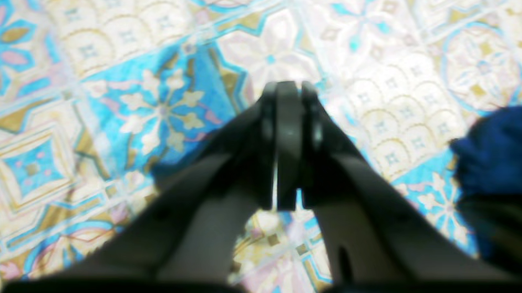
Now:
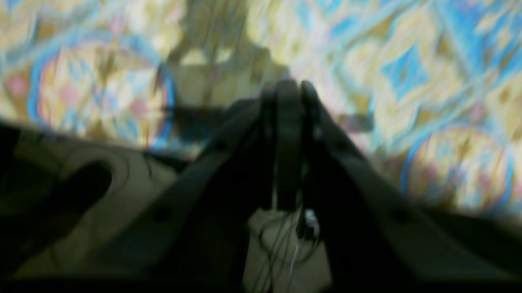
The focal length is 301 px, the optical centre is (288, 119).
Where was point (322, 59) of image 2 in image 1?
[296, 254]
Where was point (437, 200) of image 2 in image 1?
out of view
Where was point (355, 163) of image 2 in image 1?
on the gripper
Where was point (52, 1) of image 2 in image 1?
[64, 195]
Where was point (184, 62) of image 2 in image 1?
hidden
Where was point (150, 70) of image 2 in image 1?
hidden
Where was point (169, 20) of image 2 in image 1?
hidden
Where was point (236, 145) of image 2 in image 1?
on the gripper
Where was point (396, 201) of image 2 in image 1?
on the gripper
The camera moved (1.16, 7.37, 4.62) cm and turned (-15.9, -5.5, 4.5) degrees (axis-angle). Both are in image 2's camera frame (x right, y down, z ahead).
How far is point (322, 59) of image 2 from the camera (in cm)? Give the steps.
In image 1: (296, 254)
Lens distortion: small
Without the rotation = (296, 254) rotated by (15.9, 5.5, -4.5) degrees = (330, 161)
Parallax in y = 161 - 59 = 102 px
Pixels from centre = 161 - 119 = 42 px
Depth = (focal length · move down - pixels from centre · move ahead) / parallax = (301 · 7.37 - 42 · 4.62) / 102 = (2218.37 - 194.04) / 102 = 2024.33 / 102 = 19.8 cm
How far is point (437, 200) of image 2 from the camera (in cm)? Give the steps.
In image 1: out of view, so can't triangulate
Depth ≈ 21.8 cm
